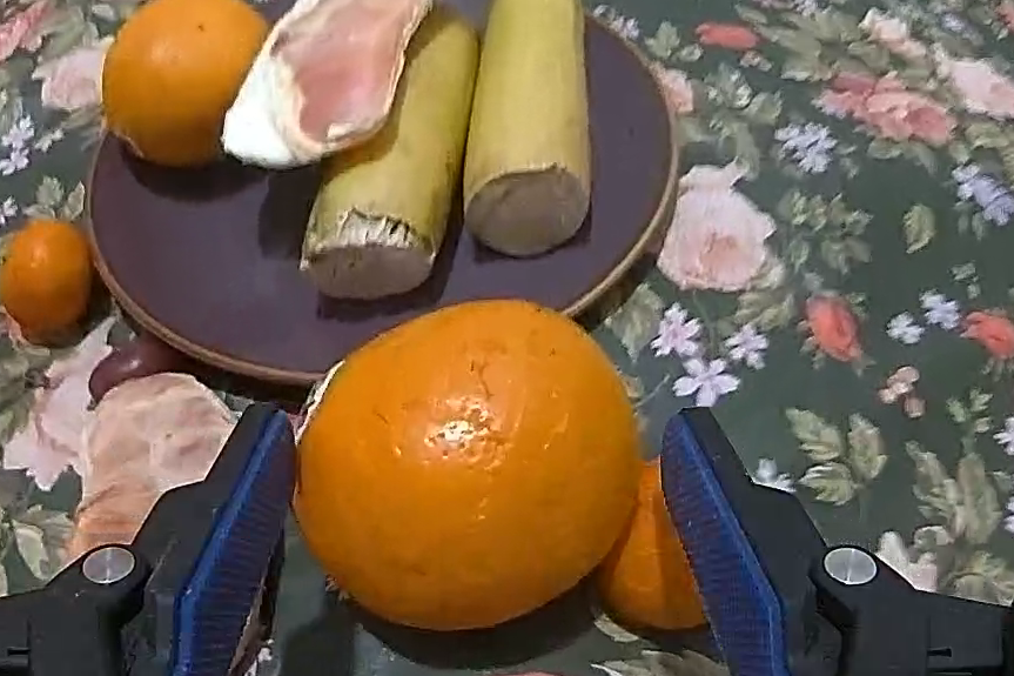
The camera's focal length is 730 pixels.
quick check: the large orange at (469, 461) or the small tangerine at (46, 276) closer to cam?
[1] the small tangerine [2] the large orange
[2] the large orange
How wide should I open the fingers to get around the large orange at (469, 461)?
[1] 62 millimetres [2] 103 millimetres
[1] 62 millimetres
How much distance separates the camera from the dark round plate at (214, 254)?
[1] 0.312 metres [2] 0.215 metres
[2] 0.215 metres
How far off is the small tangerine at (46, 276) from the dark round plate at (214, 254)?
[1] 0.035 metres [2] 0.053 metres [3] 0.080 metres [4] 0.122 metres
[2] 0.053 metres
